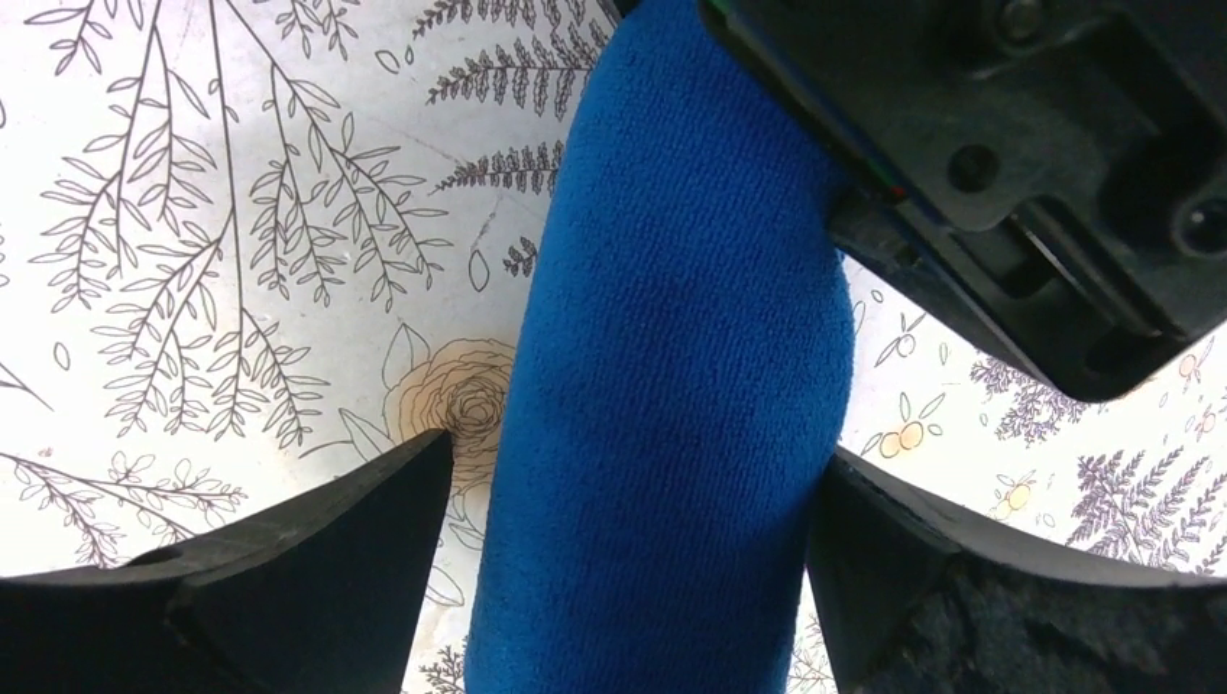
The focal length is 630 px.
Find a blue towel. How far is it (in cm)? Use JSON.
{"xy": [683, 372], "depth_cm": 10.1}
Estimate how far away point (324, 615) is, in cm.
8.5
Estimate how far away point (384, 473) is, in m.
0.107
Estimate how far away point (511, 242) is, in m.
0.143
